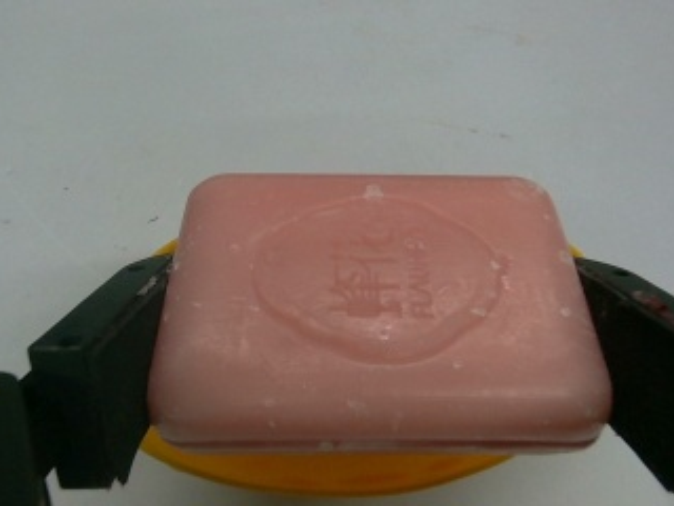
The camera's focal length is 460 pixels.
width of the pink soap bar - 5 cm.
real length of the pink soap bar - 7 cm.
